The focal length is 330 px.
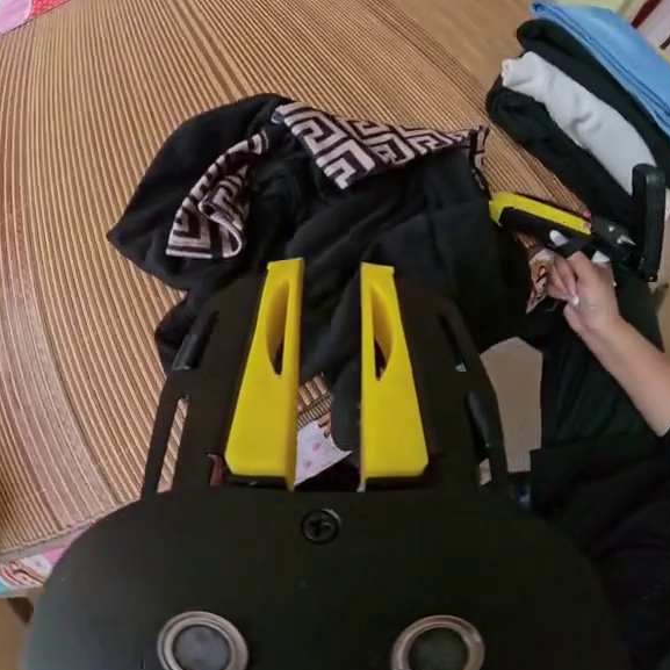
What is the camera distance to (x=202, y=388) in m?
0.079

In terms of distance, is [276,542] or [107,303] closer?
[276,542]

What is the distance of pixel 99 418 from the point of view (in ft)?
0.731

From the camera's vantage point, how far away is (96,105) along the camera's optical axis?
25.6 centimetres

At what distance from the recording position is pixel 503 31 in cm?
44.5

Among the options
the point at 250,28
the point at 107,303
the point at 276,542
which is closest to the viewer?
the point at 276,542

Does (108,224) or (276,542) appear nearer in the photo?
(276,542)

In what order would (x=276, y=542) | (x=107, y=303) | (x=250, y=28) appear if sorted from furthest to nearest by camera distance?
(x=250, y=28), (x=107, y=303), (x=276, y=542)

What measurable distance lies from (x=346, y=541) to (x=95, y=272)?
29.4 cm

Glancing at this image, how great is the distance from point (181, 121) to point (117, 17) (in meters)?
0.306

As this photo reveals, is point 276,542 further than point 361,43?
No

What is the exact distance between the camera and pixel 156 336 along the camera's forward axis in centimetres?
23.7

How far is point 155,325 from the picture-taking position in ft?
0.793

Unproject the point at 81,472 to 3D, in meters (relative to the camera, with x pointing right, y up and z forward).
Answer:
(-0.203, -0.122, 0.213)

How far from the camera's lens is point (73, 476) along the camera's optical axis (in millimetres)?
210

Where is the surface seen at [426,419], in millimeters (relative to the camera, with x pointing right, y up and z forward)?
(21, -20, 75)

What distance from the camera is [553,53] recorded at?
27.1 centimetres

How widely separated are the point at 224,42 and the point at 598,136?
52.9 cm

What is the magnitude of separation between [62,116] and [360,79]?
1.260 ft

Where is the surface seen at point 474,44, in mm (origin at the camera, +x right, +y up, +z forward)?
(264, 518, 407)

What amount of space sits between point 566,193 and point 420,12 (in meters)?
0.443

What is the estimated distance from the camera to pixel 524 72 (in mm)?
281

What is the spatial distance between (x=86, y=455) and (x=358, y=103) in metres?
0.454
